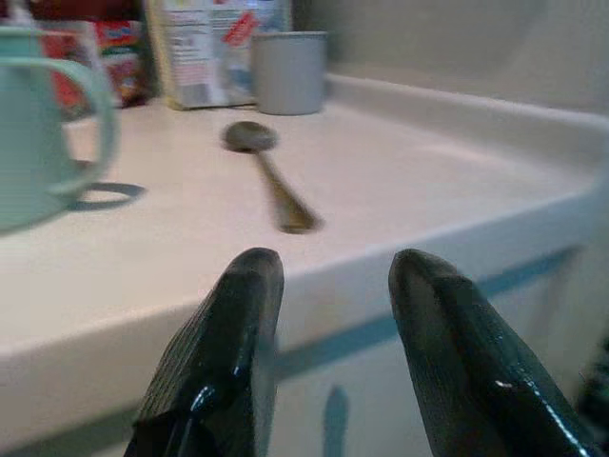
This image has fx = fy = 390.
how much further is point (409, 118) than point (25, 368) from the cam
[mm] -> Point (409, 118) sits 238 millimetres further back.
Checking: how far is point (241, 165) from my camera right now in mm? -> Point (241, 165) sits about 263 millimetres away.
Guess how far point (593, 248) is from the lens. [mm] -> Depth: 245 millimetres.
